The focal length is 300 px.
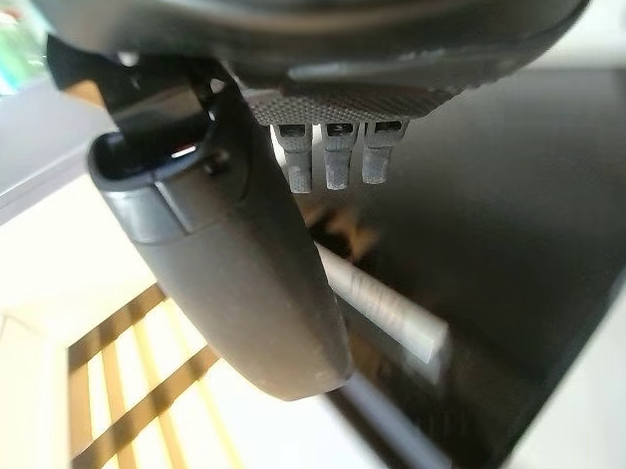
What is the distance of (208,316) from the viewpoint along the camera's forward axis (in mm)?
72

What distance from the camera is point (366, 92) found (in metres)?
0.065

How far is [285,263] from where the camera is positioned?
0.069m

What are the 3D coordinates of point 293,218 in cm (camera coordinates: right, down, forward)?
(-0.5, -0.4, 7.1)

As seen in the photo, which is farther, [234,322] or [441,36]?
[234,322]

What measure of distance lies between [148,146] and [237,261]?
2.7cm

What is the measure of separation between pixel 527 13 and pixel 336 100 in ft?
0.117

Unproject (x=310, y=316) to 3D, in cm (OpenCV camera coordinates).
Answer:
(-0.1, 2.2, 8.1)

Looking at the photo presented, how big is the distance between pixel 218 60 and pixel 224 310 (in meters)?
0.051

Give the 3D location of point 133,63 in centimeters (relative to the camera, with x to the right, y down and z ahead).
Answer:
(-2.8, -2.7, 4.9)

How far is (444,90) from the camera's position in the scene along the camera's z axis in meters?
0.063

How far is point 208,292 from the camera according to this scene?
6.7 cm

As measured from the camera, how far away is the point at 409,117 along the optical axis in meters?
0.085

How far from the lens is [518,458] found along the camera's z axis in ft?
0.599

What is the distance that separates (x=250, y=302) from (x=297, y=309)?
13 mm

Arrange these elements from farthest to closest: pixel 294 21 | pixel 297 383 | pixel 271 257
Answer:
pixel 297 383, pixel 271 257, pixel 294 21

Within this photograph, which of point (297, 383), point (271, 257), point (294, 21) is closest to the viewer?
point (294, 21)

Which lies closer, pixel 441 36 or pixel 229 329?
pixel 441 36

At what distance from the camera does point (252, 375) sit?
89 millimetres

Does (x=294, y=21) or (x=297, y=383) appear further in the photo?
(x=297, y=383)

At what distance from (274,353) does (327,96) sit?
6.6 centimetres

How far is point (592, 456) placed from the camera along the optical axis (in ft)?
0.556
